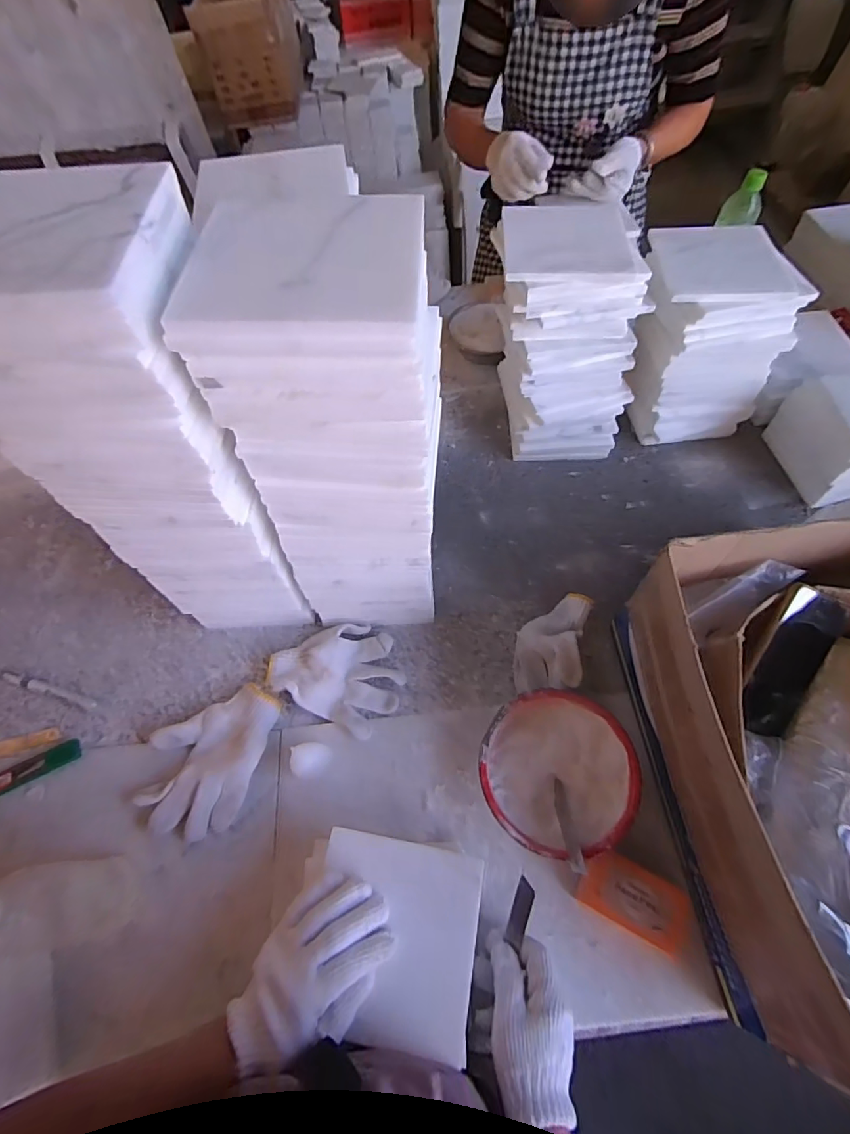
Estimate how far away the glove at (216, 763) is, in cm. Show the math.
Edges: (253, 682), (186, 842)
True size ≈ 20.2 cm
Apparent size = sqrt((253 - 186)^2 + (842 - 682)^2) = 173 px
Focal length ≈ 500 px
Depth = focal length * true size / apparent size = 500 * 20.2 / 173 = 58.4 cm
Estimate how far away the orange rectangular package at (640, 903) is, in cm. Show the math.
Edges: (579, 876), (686, 939)
True size ≈ 12.4 cm
Apparent size = sqrt((686 - 579)^2 + (939 - 876)^2) = 124 px
Depth = focal length * true size / apparent size = 500 * 12.4 / 124 = 50.0 cm
